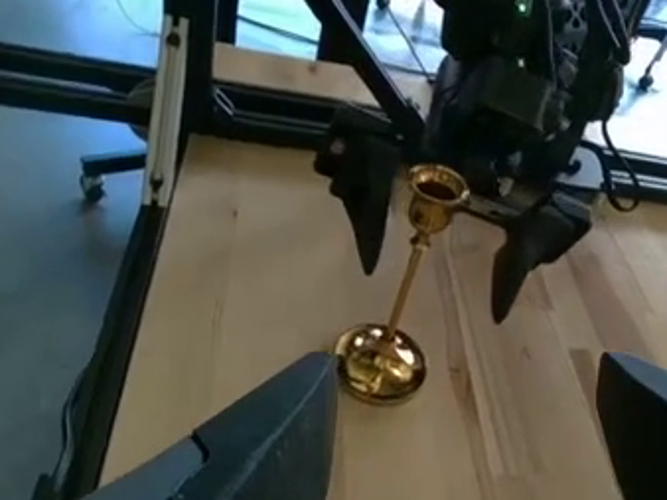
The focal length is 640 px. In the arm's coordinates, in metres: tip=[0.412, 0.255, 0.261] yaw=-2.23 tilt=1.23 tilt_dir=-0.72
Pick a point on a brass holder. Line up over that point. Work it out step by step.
Brass holder: pixel (381, 366)
Spot straight below the gripper: below the picture
Gap right in the picture ≈ 0.009 m
Gap up in the picture ≈ 0.214 m
Picture right, in the arm's axes = (cos(yaw), sin(yaw)) = (cos(-2.23), sin(-2.23)) = (-0.612, -0.790)
Picture up, in the arm's axes = (-sin(yaw), cos(yaw)) = (0.790, -0.612)
Move = gap right × picture right + gap up × picture up = 0.009 × (-0.612, -0.790) + 0.214 × (0.790, -0.612) = (0.164, -0.138) m
Goal = tip + move = (0.412, 0.255) + (0.164, -0.138) = (0.576, 0.117) m
Length of the move = √(0.164² + (-0.138)²) = 0.214 m
Lined up already (within 0.02 m)? 0.214 ≥ 0.02, so no
